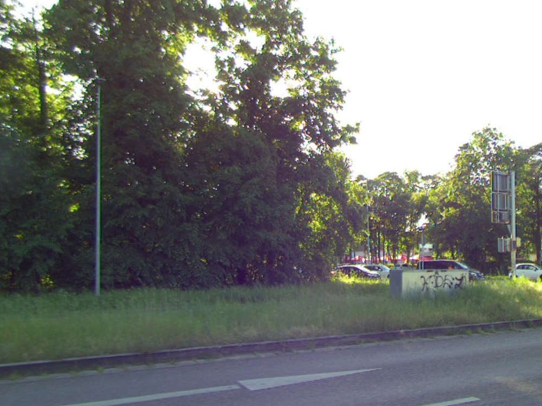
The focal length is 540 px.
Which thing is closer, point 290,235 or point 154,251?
point 154,251

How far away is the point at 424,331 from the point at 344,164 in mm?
25969

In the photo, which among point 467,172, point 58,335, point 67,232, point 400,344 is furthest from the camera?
point 467,172

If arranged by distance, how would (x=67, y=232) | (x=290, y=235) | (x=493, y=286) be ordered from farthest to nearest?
1. (x=290, y=235)
2. (x=67, y=232)
3. (x=493, y=286)

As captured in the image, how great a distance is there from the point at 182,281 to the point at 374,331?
55.7ft

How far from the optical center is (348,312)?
1004cm

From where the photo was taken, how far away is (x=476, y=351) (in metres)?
7.52

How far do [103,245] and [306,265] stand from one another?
35.1 ft

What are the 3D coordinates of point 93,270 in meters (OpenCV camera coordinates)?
(-7.09, 2.69, 22.79)

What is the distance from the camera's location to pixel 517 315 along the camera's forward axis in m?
10.5

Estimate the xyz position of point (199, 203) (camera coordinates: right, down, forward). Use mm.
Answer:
(-3198, 46, 25529)

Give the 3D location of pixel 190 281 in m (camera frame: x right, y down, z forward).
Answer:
(-3.66, 3.52, 25.34)

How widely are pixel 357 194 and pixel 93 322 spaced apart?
29036 mm

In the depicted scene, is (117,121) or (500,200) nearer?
(117,121)

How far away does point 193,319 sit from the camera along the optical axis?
26.9 ft

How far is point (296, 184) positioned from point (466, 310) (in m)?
22.5

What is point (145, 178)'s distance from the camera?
1049 inches

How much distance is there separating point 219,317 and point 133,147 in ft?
52.3

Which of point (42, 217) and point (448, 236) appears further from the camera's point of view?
point (448, 236)

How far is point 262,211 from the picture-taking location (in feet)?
85.9

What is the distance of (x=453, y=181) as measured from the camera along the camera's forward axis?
62874 mm

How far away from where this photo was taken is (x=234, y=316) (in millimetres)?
9624

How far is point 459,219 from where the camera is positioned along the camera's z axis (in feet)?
199
